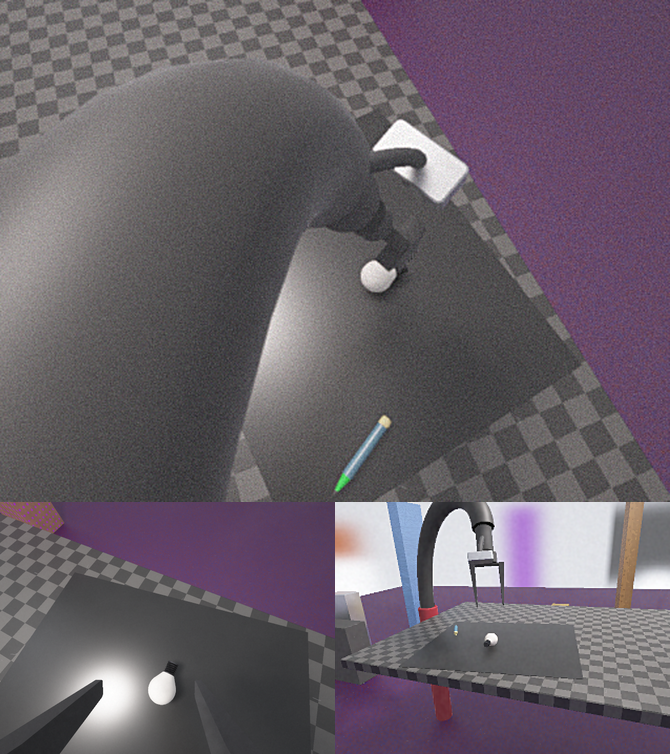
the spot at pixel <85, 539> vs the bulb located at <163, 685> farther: spot at pixel <85, 539>
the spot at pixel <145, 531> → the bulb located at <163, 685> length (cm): 138.6
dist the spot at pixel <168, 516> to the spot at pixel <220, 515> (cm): 45.9
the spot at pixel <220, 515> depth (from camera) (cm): 128.5
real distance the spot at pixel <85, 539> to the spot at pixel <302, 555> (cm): 170.8
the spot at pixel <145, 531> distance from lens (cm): 123.7
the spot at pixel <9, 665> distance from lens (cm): 24.1
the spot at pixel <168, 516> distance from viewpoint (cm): 130.0
